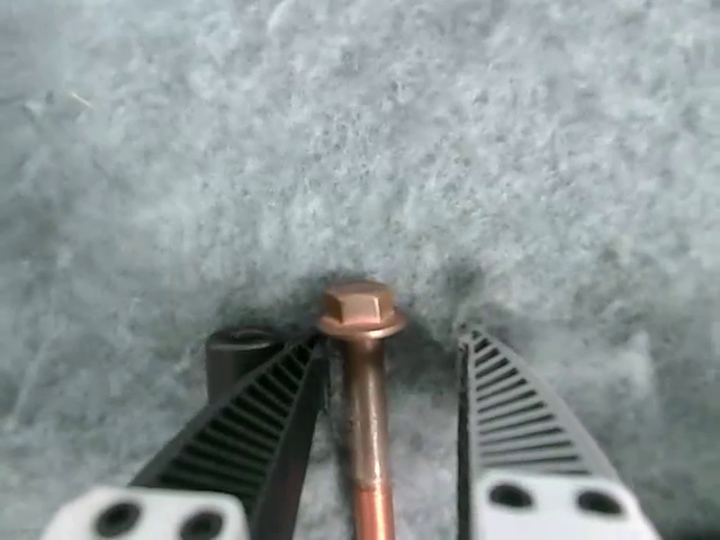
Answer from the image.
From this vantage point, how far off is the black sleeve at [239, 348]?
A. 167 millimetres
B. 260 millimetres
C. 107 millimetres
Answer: C
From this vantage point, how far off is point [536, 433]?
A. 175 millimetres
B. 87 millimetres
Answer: B
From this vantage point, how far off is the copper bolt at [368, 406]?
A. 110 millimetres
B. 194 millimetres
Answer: A
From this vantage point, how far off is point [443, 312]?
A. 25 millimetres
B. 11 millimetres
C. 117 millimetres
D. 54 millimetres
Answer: C
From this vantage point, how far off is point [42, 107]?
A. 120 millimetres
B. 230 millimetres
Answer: A
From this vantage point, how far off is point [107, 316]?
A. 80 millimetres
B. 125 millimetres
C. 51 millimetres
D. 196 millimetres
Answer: B
